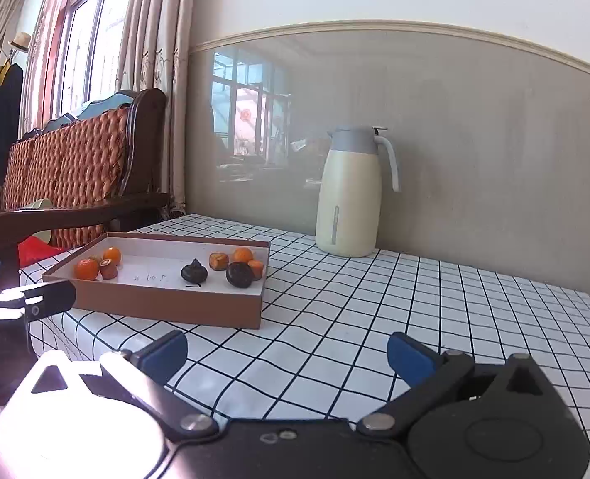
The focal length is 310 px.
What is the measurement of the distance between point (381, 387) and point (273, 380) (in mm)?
107

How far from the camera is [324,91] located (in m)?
0.714

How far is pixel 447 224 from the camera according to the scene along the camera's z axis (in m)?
0.657

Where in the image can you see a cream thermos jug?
(350, 195)

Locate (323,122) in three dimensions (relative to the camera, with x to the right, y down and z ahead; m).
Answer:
(0.071, -0.295, 0.735)

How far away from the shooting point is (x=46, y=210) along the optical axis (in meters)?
0.528

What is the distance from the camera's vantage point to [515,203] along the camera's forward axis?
57.6 cm

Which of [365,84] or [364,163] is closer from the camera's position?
[364,163]

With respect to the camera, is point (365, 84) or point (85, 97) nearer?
point (365, 84)

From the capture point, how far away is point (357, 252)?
0.634 m

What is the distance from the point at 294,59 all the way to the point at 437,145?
428mm

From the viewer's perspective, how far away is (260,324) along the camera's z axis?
373 millimetres

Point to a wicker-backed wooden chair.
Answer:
(72, 166)

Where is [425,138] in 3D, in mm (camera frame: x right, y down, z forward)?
(299, -236, 640)

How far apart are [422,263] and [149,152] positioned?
32.30 inches

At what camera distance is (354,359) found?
1.038 feet

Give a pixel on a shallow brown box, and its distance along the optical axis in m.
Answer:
(163, 307), 0.351 m

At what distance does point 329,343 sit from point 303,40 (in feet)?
2.436

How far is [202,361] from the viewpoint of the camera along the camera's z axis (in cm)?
29.2
